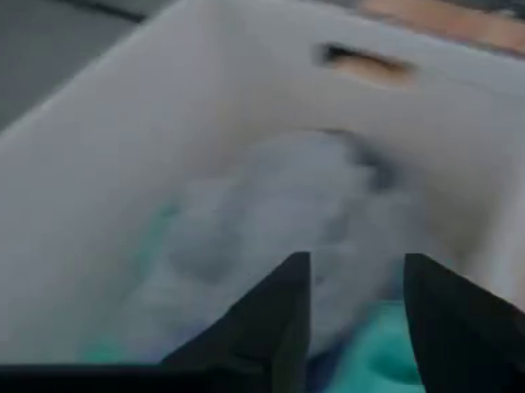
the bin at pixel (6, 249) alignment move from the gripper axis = 20.9cm to the left and 7.1cm down
